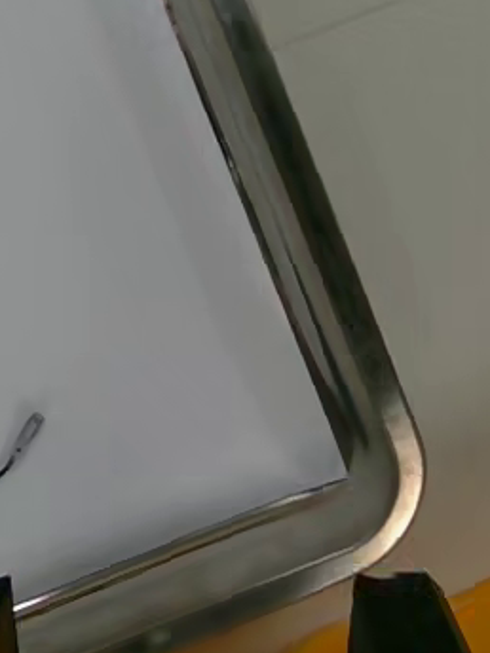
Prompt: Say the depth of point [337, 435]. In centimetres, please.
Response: 29.2 centimetres

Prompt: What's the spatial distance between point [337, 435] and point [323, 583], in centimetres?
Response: 5.2 centimetres

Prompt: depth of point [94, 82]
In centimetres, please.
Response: 25.6 centimetres

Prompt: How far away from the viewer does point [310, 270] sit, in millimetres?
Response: 259 millimetres

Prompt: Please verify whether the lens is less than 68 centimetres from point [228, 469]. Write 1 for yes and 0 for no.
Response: 1

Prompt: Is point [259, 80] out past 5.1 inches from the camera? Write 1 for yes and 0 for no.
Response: 1

